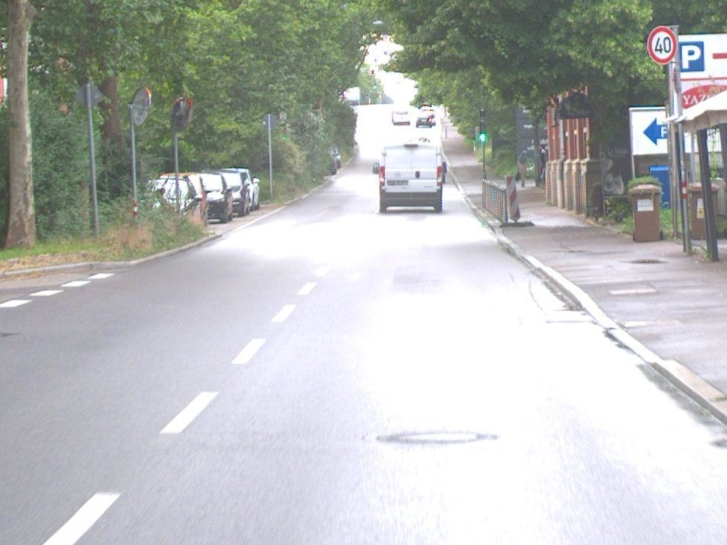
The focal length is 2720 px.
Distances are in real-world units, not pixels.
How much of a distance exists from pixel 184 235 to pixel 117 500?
4103 centimetres

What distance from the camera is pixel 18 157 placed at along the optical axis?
153 feet

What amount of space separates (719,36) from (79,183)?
12.7m

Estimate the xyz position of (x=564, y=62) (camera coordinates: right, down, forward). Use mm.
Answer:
(4595, -4778, 62008)

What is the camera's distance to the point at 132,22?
5631 cm

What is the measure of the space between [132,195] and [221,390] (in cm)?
3970

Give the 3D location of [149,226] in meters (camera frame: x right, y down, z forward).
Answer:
(-3.92, -0.83, 49.96)

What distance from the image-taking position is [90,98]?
50.8 m

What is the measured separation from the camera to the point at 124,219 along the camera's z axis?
48.1 metres

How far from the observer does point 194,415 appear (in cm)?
1662

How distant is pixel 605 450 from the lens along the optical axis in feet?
47.3

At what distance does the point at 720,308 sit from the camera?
2724cm

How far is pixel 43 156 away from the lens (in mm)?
46544

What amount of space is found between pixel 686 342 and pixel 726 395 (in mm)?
5896

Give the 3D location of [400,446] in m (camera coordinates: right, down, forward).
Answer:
(0.20, 0.95, 15.00)

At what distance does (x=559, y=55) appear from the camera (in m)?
62.3
